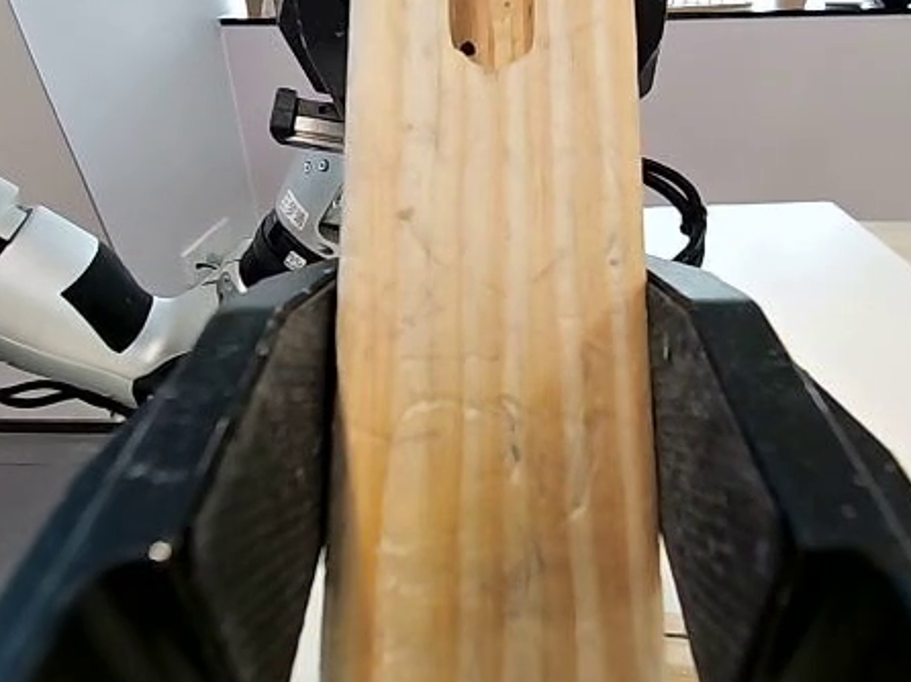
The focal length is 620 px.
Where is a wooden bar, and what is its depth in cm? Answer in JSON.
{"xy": [495, 589], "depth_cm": 7.2}
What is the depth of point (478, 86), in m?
0.090
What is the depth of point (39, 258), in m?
0.319
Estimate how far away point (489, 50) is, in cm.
9.9
